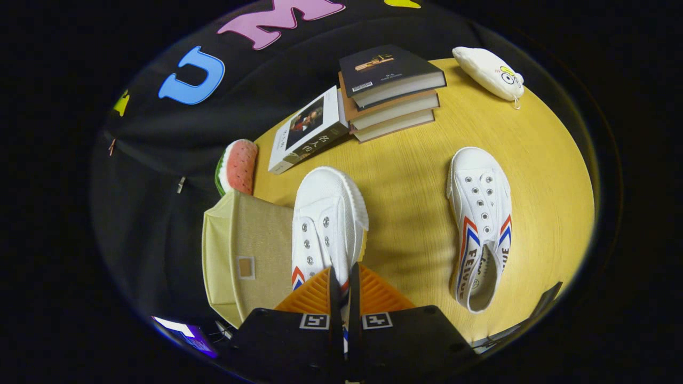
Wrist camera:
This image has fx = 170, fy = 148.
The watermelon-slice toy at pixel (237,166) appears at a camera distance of 19.3 inches.
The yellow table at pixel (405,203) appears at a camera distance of 10.8 inches.
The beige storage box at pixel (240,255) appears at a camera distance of 8.0 inches.
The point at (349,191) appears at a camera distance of 5.8 inches.
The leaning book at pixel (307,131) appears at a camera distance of 14.4 inches.
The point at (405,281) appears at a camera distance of 9.3 inches.
